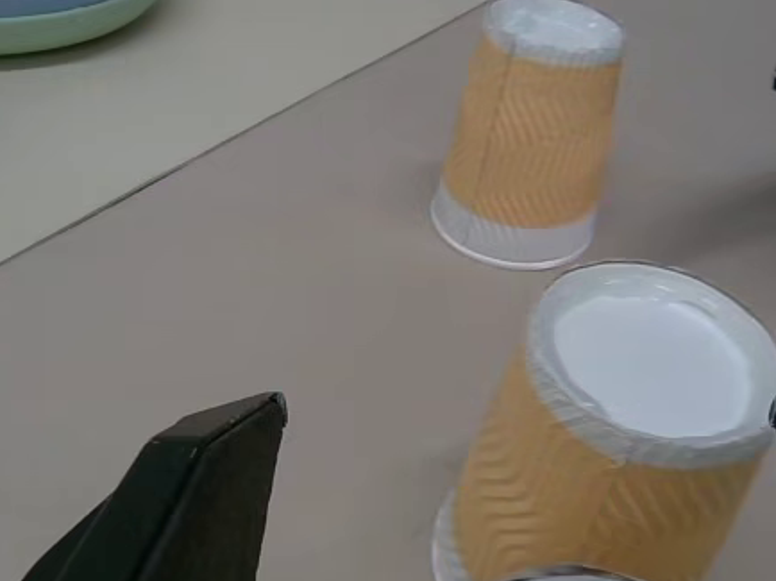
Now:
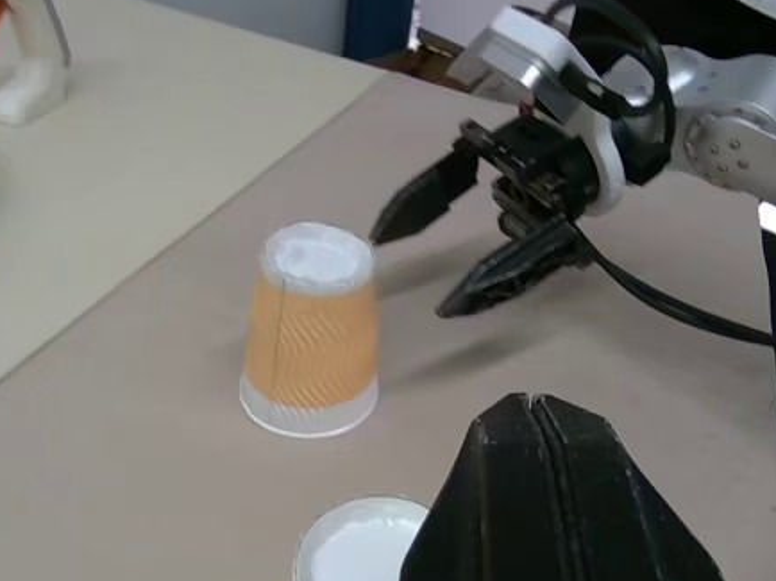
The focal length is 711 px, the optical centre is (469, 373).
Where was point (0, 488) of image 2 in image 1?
[163, 268]
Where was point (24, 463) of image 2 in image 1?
[190, 247]
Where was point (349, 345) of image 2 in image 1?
[577, 147]
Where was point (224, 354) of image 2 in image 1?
[415, 172]
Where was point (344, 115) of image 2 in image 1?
out of view
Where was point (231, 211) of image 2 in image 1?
[430, 44]
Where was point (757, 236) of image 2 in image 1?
out of view
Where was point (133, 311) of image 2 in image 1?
[319, 122]
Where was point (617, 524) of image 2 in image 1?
on the gripper
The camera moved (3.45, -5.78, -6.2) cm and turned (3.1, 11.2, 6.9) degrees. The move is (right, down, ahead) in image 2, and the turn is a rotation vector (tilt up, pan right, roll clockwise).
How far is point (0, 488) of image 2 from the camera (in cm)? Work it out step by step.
Same point in image 1: (163, 268)
Lens distortion: too large to triangulate
Depth by eye ≈ 29.5 cm
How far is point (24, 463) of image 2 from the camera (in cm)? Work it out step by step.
Same point in image 1: (190, 247)
Lens distortion: small
Without the rotation = (190, 247) rotated by (-3.1, -11.2, -6.9) degrees = (4, 322)
Shift in y = 322 − 463 = -141 px
Pixels from centre = 322 − 373 = -51 px
Depth = (focal length × move down − pixels from centre × move ahead) / shift = (711 × (-5.78) − (-51) × (-6.2)) / (-141) = (-4109.58 − 316.2) / (-141) = -4425.78 / (-141) = 31.4 cm
